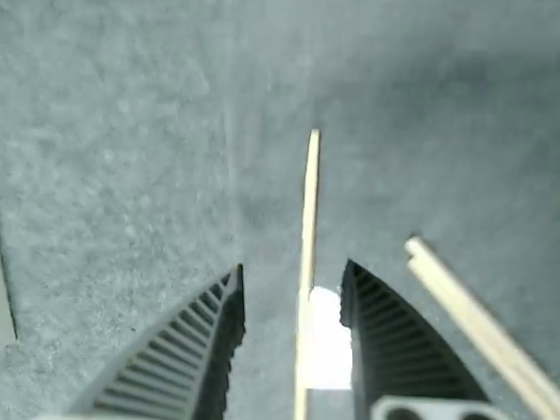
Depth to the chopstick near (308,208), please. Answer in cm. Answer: 23.5 centimetres.
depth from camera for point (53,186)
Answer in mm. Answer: 264 millimetres.
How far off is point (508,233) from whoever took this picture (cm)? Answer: 21.8 centimetres.
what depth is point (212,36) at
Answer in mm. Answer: 237 millimetres.
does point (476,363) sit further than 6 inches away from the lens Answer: Yes.
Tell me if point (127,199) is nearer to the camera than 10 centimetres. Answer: No.
